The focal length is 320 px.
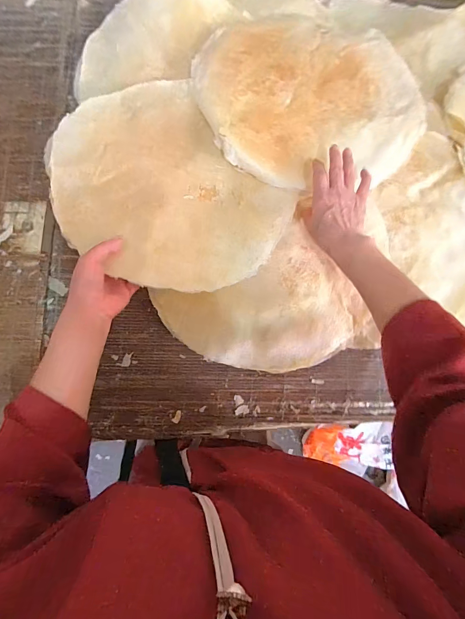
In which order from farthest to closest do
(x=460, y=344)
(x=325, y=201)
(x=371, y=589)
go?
1. (x=325, y=201)
2. (x=460, y=344)
3. (x=371, y=589)

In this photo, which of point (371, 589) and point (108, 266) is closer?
point (371, 589)

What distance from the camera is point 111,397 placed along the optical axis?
0.47 metres

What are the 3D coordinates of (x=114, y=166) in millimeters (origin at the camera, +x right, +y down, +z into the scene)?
(-171, -208, 464)

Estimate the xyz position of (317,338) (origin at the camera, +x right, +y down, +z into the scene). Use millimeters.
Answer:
(131, 44, 491)

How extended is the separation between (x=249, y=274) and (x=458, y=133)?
392mm

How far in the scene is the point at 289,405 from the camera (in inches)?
19.08

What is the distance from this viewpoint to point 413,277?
49.9cm

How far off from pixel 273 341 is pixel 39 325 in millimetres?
348

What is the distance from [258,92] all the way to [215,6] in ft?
0.63

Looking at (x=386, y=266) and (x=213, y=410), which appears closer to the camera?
(x=386, y=266)

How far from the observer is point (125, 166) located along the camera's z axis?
46.7cm

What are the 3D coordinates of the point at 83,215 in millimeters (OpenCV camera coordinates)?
(-203, -129, 436)

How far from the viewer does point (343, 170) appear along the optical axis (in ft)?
1.48

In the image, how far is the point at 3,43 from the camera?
537mm

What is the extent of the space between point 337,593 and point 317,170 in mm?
455

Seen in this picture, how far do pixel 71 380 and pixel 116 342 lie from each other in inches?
5.19

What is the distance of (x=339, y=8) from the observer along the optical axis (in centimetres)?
58.3

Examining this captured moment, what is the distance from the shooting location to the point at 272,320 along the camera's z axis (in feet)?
1.59

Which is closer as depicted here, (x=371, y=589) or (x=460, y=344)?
(x=371, y=589)

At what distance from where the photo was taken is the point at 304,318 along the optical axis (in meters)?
0.49

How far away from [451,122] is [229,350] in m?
0.50

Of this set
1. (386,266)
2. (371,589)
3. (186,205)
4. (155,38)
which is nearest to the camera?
(371,589)
